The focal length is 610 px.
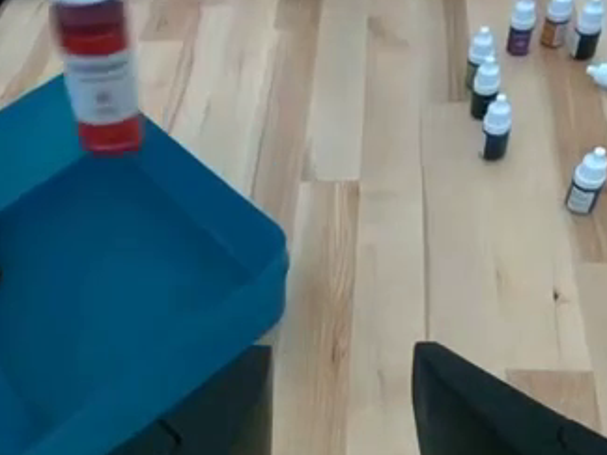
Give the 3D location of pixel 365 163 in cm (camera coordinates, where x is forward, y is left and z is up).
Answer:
(45.2, -4.5, 4.7)

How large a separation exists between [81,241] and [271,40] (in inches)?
10.12

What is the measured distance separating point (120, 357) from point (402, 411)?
176 millimetres

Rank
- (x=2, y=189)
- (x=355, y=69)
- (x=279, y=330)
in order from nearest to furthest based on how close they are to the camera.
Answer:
(x=279, y=330) < (x=2, y=189) < (x=355, y=69)

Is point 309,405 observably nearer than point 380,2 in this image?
Yes

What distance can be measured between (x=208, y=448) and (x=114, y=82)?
10.39 inches

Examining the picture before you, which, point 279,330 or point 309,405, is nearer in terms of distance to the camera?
point 309,405

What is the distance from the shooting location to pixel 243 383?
87 mm

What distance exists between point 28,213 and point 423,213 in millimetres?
296

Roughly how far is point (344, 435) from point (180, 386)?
0.311 ft

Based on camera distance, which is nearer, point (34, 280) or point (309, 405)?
point (309, 405)

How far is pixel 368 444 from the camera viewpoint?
1.050 feet

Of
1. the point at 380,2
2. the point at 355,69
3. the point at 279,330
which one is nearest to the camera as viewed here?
the point at 279,330

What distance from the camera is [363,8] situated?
576 millimetres

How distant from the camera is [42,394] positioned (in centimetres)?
36.2

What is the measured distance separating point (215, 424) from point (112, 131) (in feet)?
0.876

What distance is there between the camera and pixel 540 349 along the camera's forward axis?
0.343 metres

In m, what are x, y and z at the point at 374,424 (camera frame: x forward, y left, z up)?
(0.327, -0.039, -0.108)

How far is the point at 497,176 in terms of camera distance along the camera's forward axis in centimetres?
42.8

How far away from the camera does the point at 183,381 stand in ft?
1.083

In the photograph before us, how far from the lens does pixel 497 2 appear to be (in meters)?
0.555

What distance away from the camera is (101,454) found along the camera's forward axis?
31.2 centimetres

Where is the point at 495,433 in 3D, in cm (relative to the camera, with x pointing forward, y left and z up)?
(7.1, -2.3, -2.5)
